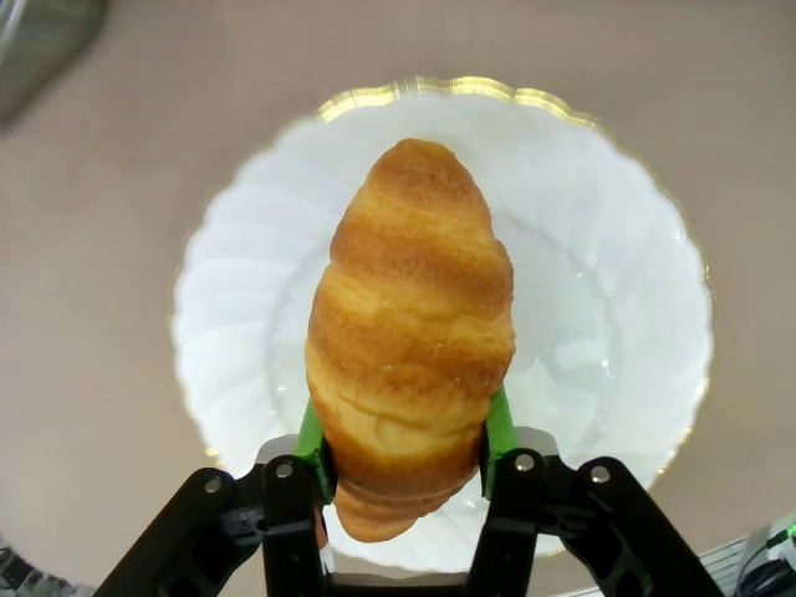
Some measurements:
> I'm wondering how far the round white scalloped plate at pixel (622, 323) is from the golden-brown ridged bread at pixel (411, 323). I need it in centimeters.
approx 7.7 centimeters
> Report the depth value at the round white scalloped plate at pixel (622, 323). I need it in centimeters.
The round white scalloped plate at pixel (622, 323) sits about 13.5 centimeters away.
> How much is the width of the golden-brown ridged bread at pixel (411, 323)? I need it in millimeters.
Close to 53 millimeters.
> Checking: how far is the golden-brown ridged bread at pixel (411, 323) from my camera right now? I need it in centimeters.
The depth is 10.4 centimeters.
